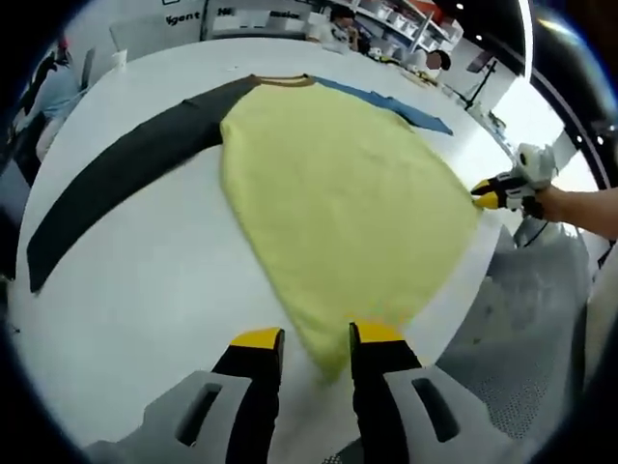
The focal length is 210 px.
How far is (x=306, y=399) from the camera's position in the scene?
100 mm

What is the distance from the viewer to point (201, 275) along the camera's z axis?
0.404 ft

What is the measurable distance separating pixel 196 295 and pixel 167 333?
0.118 feet

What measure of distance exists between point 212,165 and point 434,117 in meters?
0.63

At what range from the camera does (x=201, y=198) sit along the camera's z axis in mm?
151

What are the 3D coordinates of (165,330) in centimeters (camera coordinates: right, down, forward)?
(-9.7, 6.5, 9.7)

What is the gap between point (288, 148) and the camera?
20.4 centimetres

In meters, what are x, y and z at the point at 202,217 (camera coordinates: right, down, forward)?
(-0.086, -0.012, 0.144)

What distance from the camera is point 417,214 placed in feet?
0.69

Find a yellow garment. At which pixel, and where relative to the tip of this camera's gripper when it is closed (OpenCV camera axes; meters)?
[328, 193], offset (0.017, -0.085, 0.062)

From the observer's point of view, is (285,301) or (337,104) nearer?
(285,301)

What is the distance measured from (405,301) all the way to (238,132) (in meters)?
0.23

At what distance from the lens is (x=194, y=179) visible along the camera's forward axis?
0.16 metres

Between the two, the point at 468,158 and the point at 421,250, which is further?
the point at 468,158

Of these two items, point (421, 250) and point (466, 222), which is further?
point (466, 222)

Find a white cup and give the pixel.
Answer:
(118, 58)

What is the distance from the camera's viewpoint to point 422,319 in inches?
5.85

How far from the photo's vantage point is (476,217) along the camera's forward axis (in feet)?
0.85

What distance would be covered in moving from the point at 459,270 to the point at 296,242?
0.612 feet

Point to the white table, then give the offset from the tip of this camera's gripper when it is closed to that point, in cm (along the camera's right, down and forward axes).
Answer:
(145, 290), offset (-11.5, -0.9, -2.0)
